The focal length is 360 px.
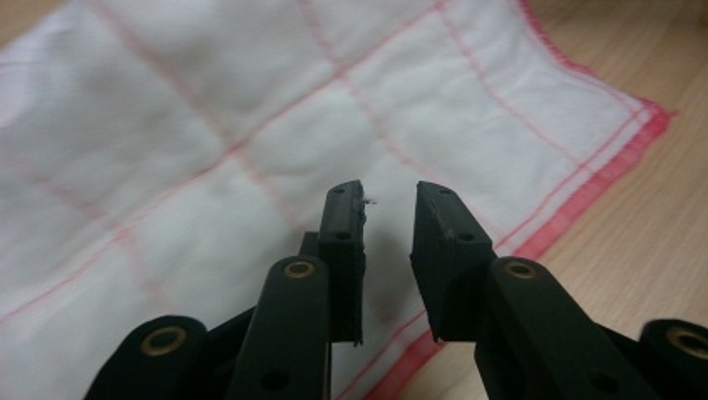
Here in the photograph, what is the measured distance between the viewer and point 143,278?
0.378 feet

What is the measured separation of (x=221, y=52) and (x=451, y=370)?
0.499 ft

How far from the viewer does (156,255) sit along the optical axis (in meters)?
0.119

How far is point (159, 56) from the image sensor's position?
15.7 cm

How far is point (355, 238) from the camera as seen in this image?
76 mm

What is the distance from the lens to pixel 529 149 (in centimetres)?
13.7

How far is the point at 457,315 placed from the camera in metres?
0.071

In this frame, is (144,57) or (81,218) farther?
(144,57)

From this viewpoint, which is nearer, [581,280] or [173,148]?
[581,280]

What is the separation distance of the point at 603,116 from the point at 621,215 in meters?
0.043

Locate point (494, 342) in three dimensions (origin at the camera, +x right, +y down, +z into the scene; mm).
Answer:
(24, 24, 62)

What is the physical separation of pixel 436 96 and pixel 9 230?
0.527 ft

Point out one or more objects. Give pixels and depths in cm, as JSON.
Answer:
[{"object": "cloth", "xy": [208, 126], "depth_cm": 14.1}]

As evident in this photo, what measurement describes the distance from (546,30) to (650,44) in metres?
0.047

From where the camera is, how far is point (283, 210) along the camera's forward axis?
0.126 meters

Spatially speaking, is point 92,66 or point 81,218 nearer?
point 81,218

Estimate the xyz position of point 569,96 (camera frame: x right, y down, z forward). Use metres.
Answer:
(0.089, -0.043, 0.149)

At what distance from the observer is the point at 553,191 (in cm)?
13.0
